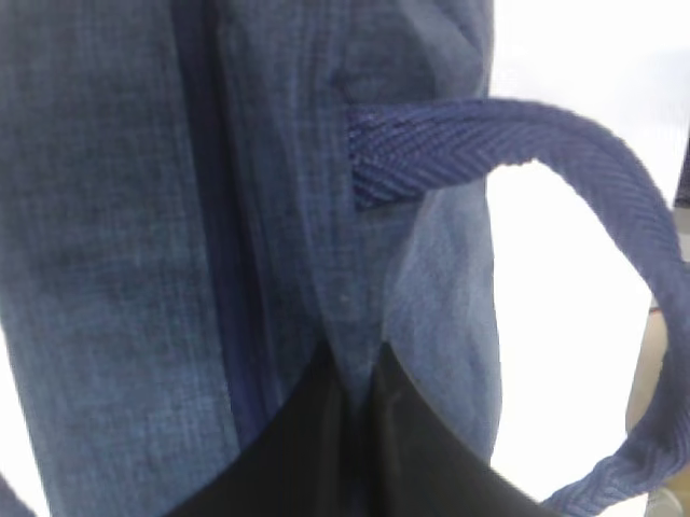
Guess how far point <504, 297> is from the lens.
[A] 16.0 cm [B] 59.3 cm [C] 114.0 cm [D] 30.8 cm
[D] 30.8 cm
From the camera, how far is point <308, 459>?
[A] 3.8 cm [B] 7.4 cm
[B] 7.4 cm
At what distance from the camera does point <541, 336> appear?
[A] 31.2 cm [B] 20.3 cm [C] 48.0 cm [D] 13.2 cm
[A] 31.2 cm
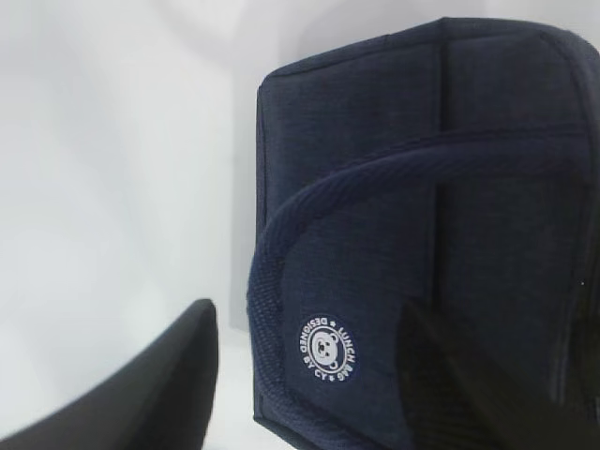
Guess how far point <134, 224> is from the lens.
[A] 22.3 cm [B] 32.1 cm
[B] 32.1 cm
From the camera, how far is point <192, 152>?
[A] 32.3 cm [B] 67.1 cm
[A] 32.3 cm
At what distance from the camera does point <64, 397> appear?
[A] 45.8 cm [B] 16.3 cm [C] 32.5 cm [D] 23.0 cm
[C] 32.5 cm
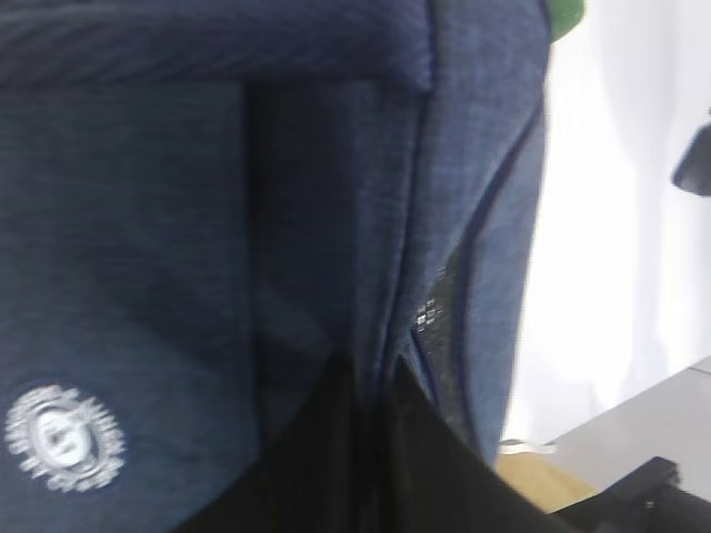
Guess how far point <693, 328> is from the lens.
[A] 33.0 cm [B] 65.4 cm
[B] 65.4 cm
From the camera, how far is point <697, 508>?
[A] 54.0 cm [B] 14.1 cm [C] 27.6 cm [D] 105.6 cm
[A] 54.0 cm
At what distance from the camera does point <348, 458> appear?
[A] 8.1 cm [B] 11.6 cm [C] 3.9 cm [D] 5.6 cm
[A] 8.1 cm
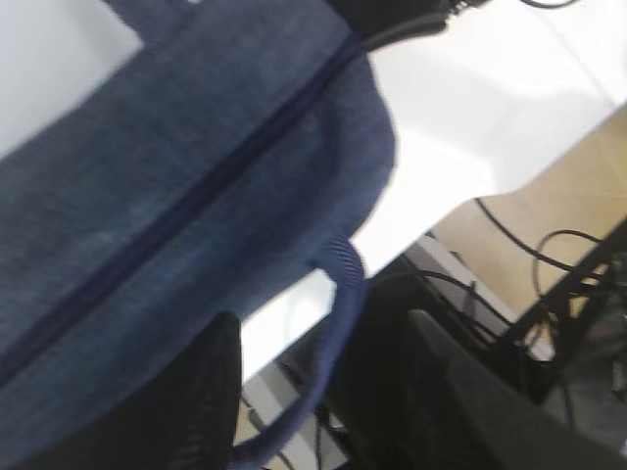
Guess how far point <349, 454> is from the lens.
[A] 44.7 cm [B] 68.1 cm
[B] 68.1 cm
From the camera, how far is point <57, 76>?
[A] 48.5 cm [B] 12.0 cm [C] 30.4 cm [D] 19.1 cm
[C] 30.4 cm
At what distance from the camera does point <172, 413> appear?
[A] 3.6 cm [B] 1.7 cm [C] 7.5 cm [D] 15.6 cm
[C] 7.5 cm
